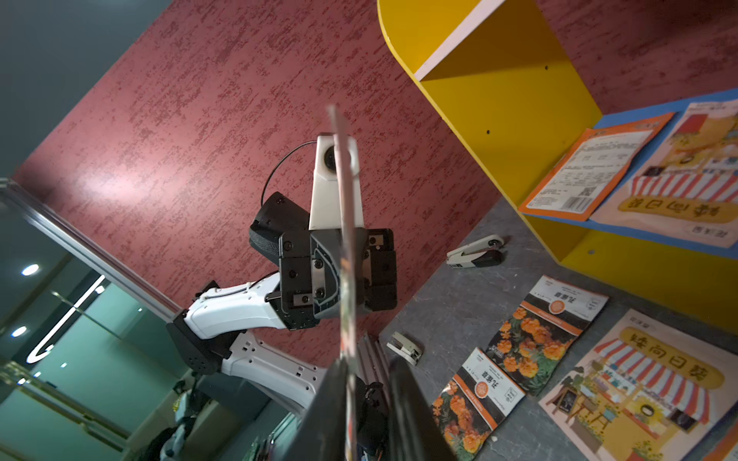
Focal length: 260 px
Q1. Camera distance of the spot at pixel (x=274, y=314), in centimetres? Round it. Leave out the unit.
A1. 35

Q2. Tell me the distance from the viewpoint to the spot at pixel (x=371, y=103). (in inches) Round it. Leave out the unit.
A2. 29

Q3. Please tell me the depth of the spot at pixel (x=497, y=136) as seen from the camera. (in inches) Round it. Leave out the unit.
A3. 16

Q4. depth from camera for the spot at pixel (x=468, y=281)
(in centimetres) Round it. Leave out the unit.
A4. 63

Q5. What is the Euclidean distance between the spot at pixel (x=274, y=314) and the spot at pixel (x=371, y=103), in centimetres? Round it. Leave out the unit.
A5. 60

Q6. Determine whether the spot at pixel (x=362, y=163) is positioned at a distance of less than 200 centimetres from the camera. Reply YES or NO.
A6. YES

